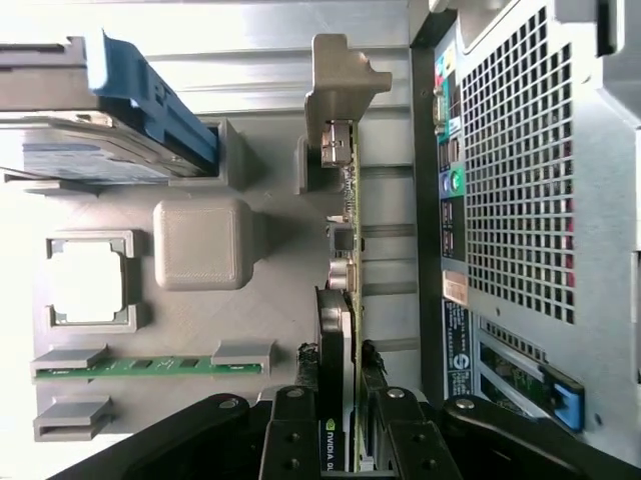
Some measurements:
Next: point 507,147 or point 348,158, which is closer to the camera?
Point 348,158.

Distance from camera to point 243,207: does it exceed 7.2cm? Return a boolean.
True

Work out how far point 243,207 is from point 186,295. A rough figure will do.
15cm.

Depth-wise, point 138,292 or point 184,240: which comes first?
Point 184,240.

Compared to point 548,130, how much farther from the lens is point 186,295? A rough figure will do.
13cm.

